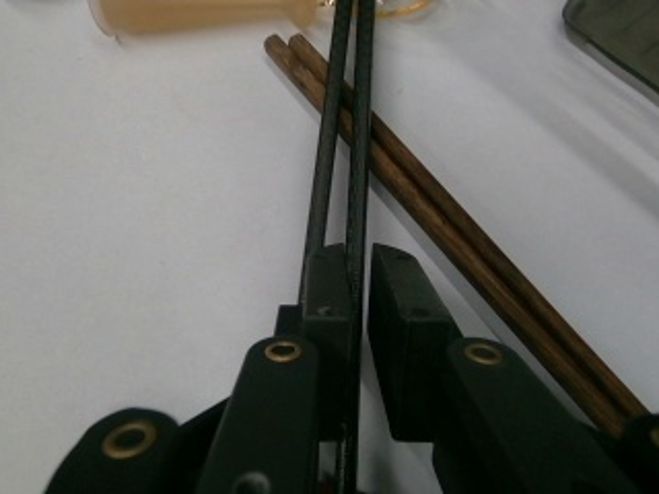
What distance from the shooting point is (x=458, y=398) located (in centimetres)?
6.1

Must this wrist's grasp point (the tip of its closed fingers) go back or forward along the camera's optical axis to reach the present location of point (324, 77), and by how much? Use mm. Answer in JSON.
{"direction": "forward", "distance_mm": 28}

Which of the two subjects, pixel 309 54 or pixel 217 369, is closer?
pixel 217 369

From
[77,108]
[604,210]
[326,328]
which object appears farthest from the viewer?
[77,108]

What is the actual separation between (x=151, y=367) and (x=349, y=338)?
7.0 cm

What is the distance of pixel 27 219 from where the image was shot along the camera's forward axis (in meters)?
0.14

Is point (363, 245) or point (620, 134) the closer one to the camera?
point (363, 245)

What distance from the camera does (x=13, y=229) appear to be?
0.14 m

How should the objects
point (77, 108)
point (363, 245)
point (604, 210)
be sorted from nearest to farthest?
1. point (363, 245)
2. point (604, 210)
3. point (77, 108)

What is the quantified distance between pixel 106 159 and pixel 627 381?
163 mm

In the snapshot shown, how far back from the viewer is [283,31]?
161mm

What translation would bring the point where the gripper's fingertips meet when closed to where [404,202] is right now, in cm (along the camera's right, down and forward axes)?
(1.7, -1.9, 1.6)

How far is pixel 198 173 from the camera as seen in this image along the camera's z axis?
140 millimetres

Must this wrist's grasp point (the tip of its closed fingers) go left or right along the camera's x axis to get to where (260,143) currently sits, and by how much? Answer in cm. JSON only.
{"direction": "left", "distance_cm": 2.7}

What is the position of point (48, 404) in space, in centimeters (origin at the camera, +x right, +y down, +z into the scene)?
(-7.5, 4.2, 11.6)

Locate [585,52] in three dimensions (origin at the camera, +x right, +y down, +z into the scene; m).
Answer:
(0.083, -0.063, 0.148)

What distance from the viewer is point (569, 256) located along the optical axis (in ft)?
0.41

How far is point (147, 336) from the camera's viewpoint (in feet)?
0.40

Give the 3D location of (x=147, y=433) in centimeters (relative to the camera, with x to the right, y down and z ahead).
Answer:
(-2.3, 2.4, 5.5)

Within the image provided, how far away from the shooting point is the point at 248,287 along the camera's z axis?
0.411 feet

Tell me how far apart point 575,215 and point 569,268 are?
1.6cm

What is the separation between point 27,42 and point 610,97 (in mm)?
210

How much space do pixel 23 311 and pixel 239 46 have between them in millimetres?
113

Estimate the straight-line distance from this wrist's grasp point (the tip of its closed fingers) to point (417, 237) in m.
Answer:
0.03

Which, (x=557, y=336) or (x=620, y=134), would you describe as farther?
(x=620, y=134)

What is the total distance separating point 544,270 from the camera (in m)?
0.12

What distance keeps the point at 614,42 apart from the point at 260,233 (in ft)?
0.39
